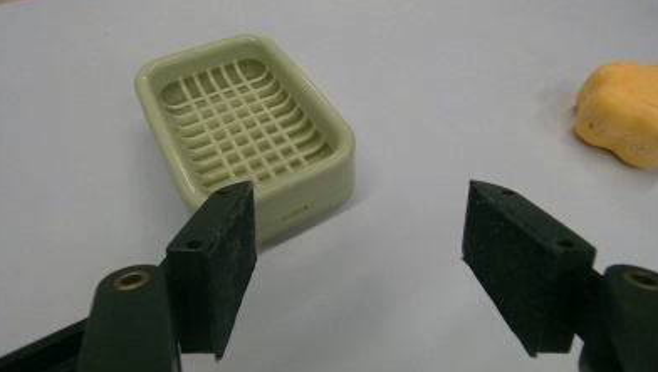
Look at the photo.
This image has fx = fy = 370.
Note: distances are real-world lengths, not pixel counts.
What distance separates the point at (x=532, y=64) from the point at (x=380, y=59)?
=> 112 millimetres
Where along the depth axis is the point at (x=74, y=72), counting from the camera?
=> 250 millimetres
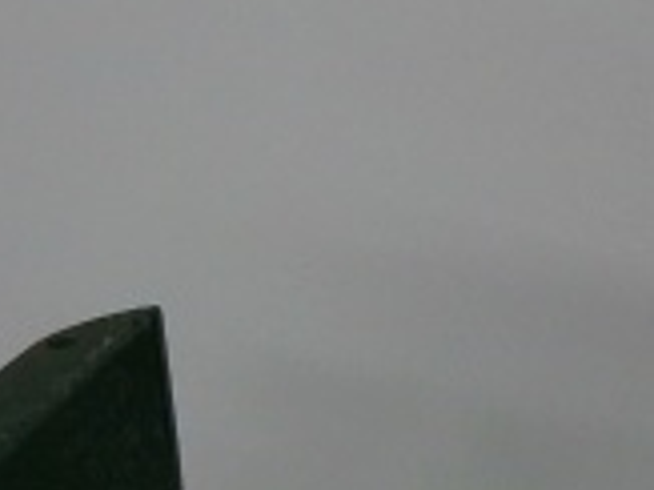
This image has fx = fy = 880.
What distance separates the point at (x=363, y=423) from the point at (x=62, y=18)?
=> 155 millimetres
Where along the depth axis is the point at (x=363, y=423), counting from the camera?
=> 141 millimetres
